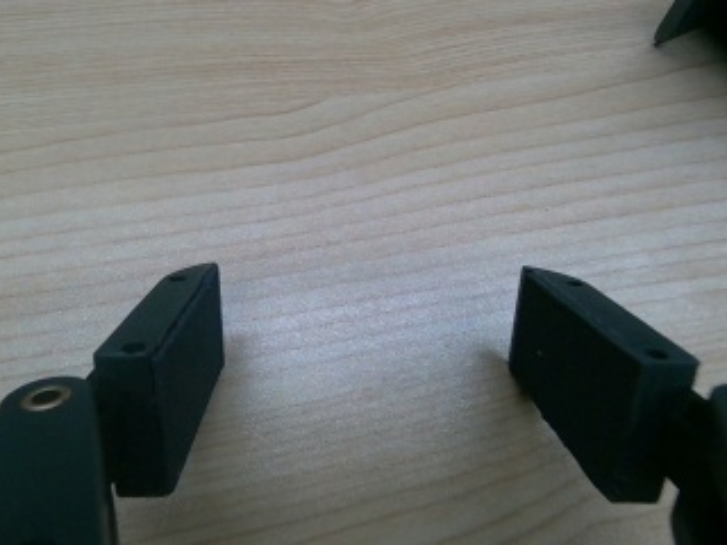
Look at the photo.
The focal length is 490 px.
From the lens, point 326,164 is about 14.0 cm away.
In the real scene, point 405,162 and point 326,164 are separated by 2.3 cm, point to point.
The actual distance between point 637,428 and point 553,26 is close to 15.5 cm.
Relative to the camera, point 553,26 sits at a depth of 17.7 cm.
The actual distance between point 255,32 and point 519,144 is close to 9.4 cm.
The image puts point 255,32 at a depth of 16.4 cm.
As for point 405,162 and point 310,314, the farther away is point 405,162.
